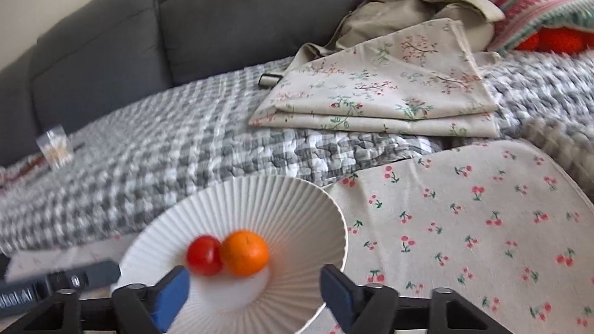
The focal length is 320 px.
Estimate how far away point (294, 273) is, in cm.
24.7
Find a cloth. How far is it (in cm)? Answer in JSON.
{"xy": [416, 79], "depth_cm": 37.2}
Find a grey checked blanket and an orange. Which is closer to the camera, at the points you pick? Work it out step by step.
Grey checked blanket: pixel (182, 140), depth ≈ 44.2 cm
Orange: pixel (244, 251), depth ≈ 26.6 cm
Compare the depths: 26.6 < 44.2
Closer: orange
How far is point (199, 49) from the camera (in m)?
0.77
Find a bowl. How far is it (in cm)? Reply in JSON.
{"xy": [230, 316], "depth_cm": 24.6}
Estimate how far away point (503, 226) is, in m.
0.20
